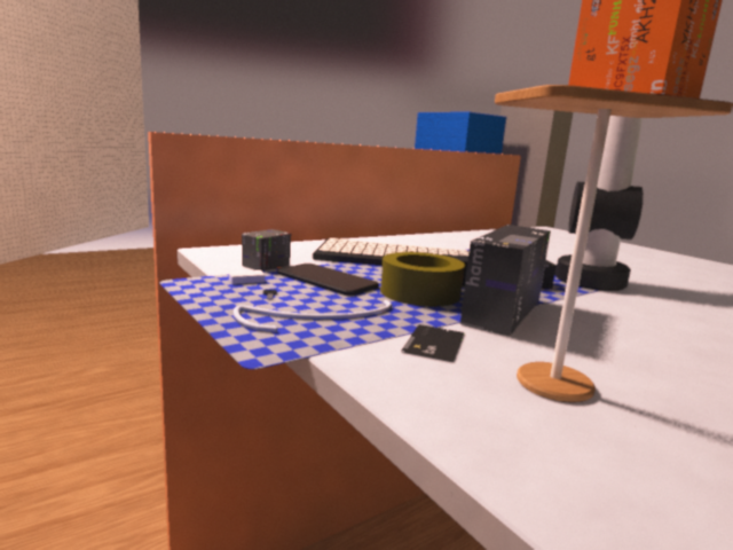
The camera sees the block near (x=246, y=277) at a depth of 68.0 cm.
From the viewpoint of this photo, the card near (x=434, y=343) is 52.0 cm away.
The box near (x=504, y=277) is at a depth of 54.4 cm.
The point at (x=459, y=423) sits 37.4 cm from the camera.
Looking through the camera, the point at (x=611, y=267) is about 78.1 cm away.
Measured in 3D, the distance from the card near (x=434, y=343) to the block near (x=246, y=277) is 29.5 cm.
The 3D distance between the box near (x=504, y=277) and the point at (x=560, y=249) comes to 62.6 cm.
